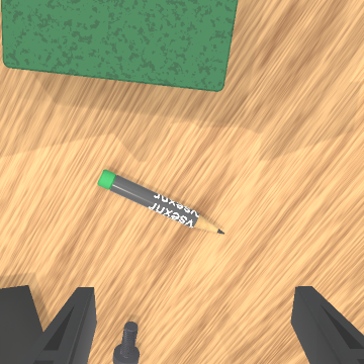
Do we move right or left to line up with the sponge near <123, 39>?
left

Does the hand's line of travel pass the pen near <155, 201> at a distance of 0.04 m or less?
yes

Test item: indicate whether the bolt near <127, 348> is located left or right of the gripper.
left

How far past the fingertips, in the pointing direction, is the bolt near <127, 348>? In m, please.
0.104 m

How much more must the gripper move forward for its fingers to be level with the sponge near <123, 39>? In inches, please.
3.5 in

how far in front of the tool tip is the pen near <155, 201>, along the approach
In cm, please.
10.8 cm

